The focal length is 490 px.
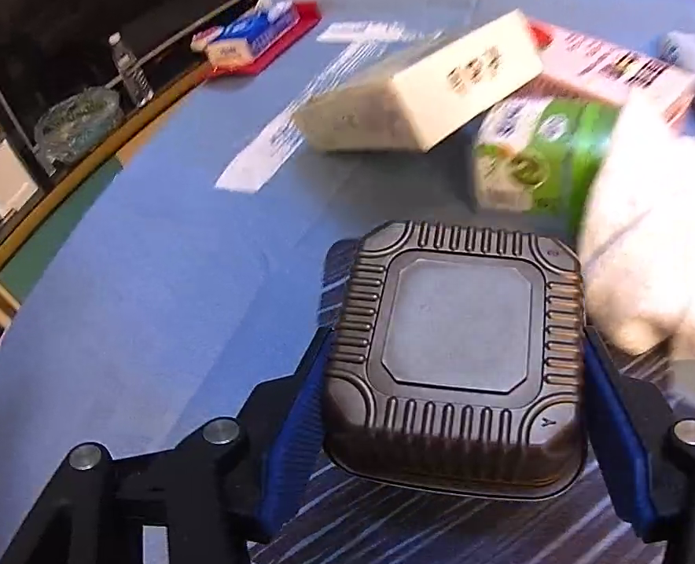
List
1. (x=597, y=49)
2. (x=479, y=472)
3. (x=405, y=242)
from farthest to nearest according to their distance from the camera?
(x=597, y=49) > (x=405, y=242) > (x=479, y=472)

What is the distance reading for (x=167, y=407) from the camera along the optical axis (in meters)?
0.205

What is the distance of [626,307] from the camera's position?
139 mm

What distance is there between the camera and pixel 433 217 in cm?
22.3

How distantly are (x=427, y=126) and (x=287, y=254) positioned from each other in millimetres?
98

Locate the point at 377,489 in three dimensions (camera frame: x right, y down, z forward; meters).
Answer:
(0.008, 0.073, 0.159)

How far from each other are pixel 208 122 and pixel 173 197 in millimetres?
84

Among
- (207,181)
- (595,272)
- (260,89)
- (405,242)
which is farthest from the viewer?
(260,89)

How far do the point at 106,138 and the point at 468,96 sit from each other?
1.369 meters

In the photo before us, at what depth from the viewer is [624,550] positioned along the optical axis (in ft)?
0.385

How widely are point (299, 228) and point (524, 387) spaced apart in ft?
0.565

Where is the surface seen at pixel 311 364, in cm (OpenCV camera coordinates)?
(-0.8, 1.8, 10.4)

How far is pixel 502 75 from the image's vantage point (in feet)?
0.592

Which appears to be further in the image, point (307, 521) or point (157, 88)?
point (157, 88)

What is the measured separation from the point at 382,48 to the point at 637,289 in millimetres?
289

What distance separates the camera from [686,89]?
17.6 centimetres

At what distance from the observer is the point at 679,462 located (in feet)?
0.207

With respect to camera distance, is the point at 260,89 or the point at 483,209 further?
the point at 260,89

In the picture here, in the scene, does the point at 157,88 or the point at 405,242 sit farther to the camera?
the point at 157,88

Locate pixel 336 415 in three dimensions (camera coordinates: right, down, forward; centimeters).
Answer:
(-0.3, 2.9, 10.1)

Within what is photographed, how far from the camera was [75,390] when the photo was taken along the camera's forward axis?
0.228 m

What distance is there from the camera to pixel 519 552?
0.130 m

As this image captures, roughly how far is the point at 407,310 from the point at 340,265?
116 mm
